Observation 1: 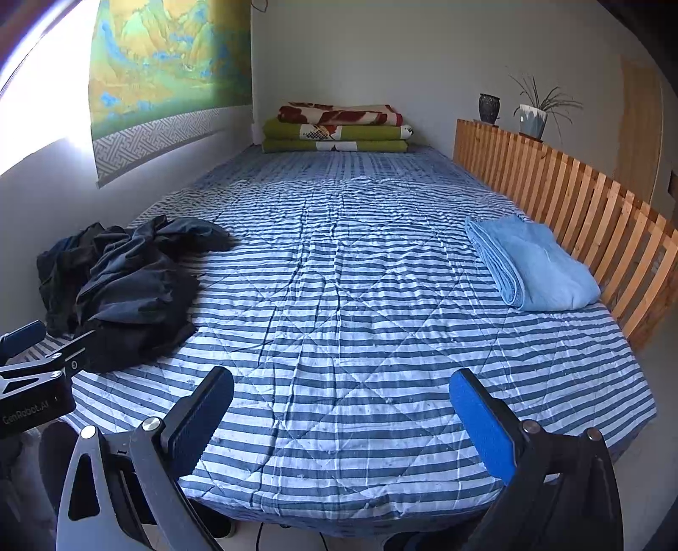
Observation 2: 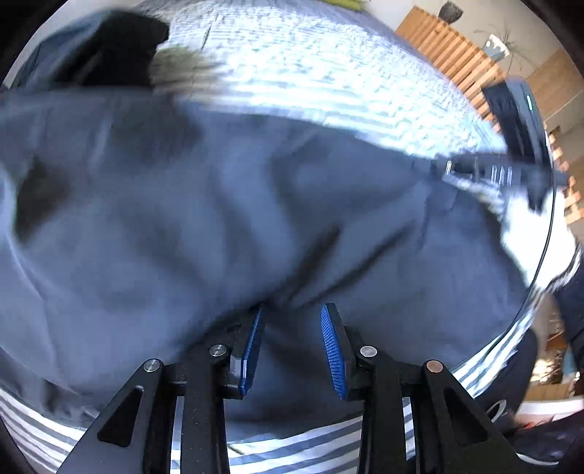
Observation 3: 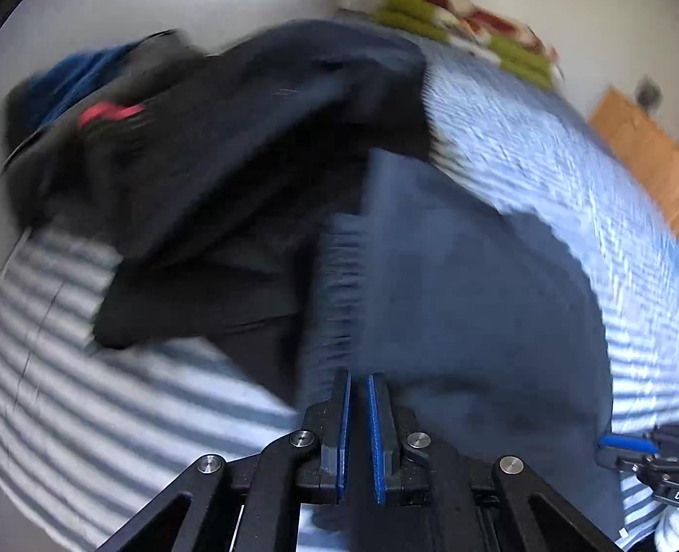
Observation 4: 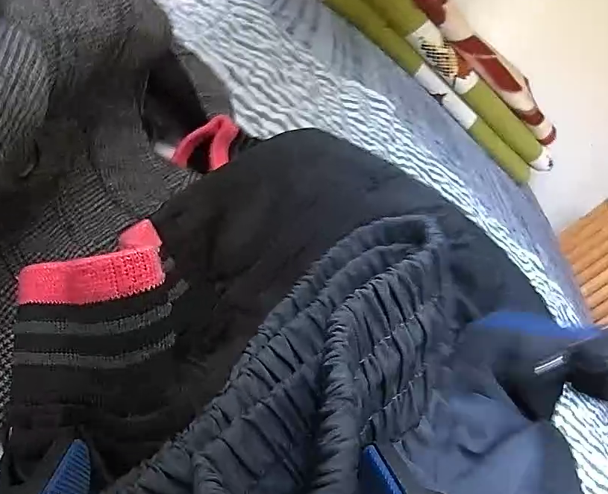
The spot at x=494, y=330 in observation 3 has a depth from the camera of 16.0 cm.
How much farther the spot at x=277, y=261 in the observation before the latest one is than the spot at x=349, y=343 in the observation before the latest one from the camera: 3.8 cm.
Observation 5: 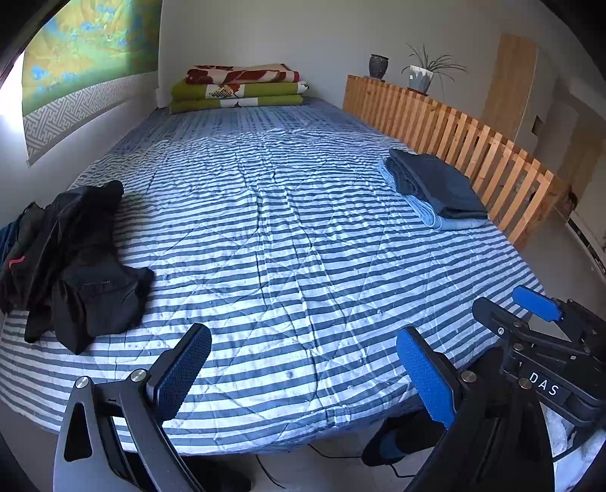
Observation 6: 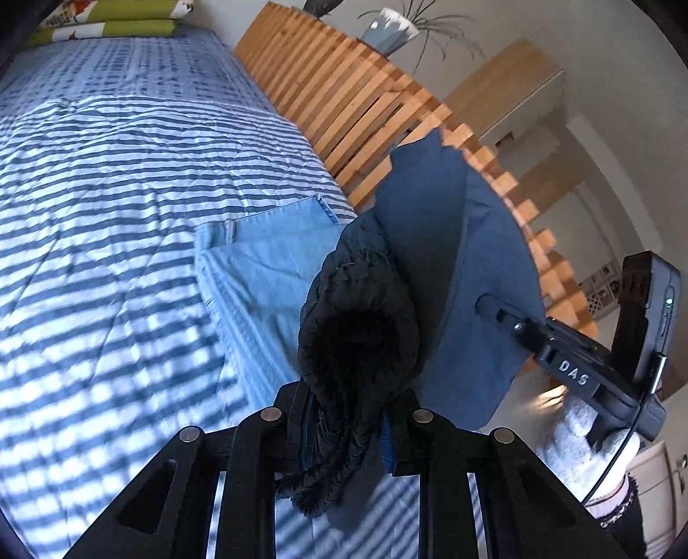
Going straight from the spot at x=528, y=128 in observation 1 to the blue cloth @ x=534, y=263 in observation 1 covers 76.2 cm.
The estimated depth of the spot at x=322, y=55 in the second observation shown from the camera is 33.1 cm.
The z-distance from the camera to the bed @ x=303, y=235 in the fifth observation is 41.6 cm.
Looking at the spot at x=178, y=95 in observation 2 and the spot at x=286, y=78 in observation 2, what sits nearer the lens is the spot at x=178, y=95 in observation 2.
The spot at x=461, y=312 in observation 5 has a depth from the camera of 32.7 cm.
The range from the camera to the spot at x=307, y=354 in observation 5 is 27.2 cm.
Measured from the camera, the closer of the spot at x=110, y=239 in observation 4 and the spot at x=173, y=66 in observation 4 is the spot at x=110, y=239 in observation 4.
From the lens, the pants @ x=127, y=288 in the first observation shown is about 30.8 cm away.
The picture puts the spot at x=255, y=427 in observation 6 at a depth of 6.5 cm.
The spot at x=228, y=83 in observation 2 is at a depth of 23.9 cm.
